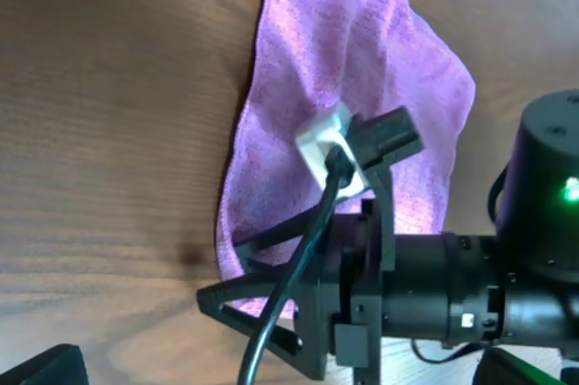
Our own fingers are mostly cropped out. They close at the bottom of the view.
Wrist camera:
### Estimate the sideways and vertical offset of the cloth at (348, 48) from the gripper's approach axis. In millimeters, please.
Right by 60 mm and up by 44 mm.

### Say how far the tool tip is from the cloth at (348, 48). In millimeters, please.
315 mm.

